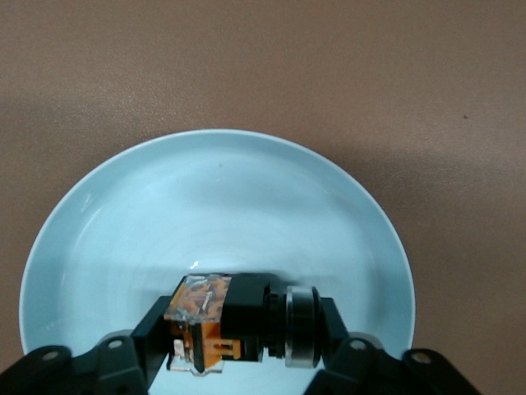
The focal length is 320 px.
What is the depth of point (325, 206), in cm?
15.1
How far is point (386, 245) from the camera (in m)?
0.152
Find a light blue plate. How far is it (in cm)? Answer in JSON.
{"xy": [201, 201], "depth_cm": 15.0}
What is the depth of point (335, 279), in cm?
16.0
